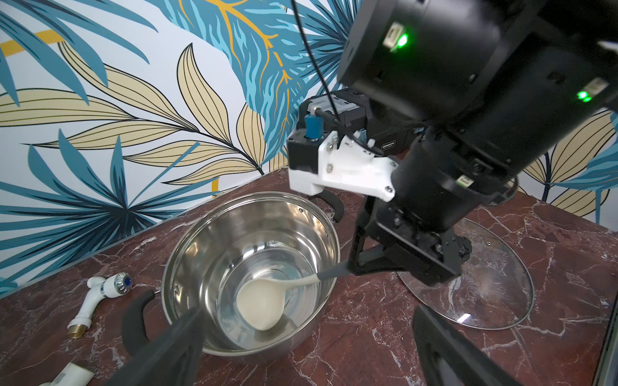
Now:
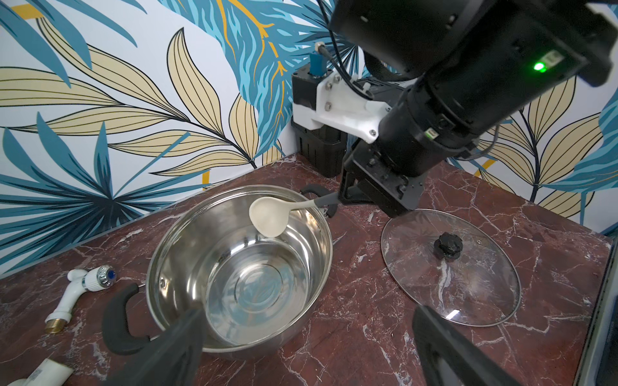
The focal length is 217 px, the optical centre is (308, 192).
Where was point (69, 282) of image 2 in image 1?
[88, 289]
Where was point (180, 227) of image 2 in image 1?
[192, 234]
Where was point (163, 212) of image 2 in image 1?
[175, 219]
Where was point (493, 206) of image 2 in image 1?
[503, 206]
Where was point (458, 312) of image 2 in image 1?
[469, 315]
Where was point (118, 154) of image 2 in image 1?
[132, 166]
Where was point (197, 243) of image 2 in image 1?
[208, 249]
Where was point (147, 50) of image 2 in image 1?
[158, 66]
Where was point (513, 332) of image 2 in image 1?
[527, 335]
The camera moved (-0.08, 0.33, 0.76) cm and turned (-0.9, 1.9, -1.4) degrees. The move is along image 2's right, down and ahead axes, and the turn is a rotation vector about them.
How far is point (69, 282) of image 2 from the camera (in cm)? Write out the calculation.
Same point in image 1: (88, 289)
Lens distortion: small
Corrected for the turn = (88, 289) rotated by (0.9, -1.9, 1.4) degrees = (72, 283)
Disparity in x = 72 - 69 = 3 px, too small to triangulate
Estimated depth ~ 40.9 cm
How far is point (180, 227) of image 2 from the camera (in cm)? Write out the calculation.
Same point in image 1: (192, 234)
Lens distortion: small
Corrected for the turn = (192, 234) rotated by (0.9, -1.9, 1.4) degrees = (182, 228)
Disparity in x = 182 - 180 = 2 px, too small to triangulate
Estimated depth ~ 36.9 cm
